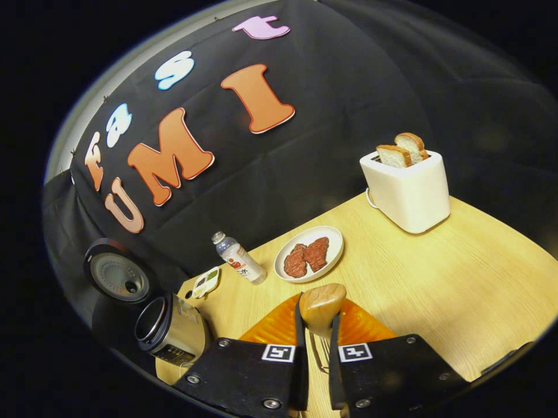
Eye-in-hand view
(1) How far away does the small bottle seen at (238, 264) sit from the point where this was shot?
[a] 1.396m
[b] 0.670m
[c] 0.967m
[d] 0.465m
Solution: [d]
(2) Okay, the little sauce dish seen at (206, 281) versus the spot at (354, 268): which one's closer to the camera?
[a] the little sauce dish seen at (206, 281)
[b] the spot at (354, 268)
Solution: [b]
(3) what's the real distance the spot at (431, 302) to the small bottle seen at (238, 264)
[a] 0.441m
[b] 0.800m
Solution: [a]
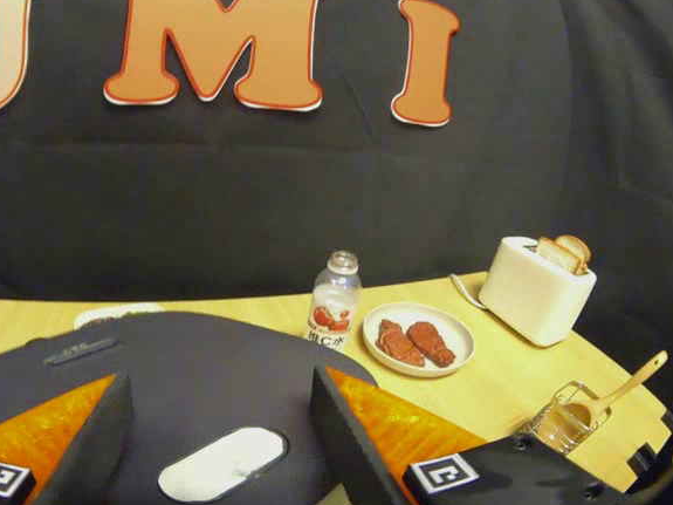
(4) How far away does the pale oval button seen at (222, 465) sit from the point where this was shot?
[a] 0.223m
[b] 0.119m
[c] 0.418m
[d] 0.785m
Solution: [b]
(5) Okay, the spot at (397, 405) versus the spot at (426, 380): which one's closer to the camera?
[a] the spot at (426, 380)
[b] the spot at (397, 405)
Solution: [b]
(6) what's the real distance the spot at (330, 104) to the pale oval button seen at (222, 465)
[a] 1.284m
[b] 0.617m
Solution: [b]
